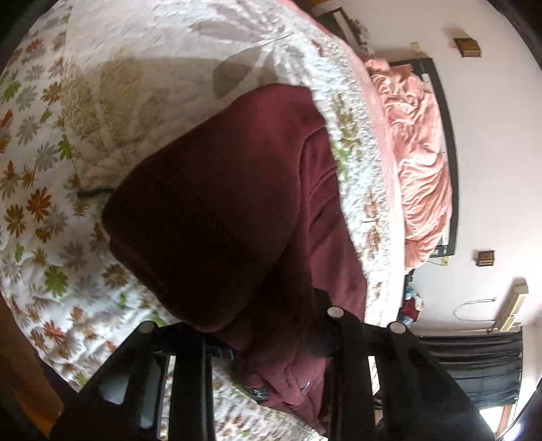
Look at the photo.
Tell me the distance from the viewpoint to point 447,266. I need it in cm. Tell me briefly. Close to 173.4 cm.
the depth at point 439,272 in cm? Answer in a sentence. The camera is 182.4 cm from point 439,272.
What is the depth value of point 438,293 in cm? Answer in a sentence. Its depth is about 191.6 cm.
Tell me the distance from the camera to point 419,176. I need it in cm. Answer in a sentence. I'd estimate 106.0 cm.
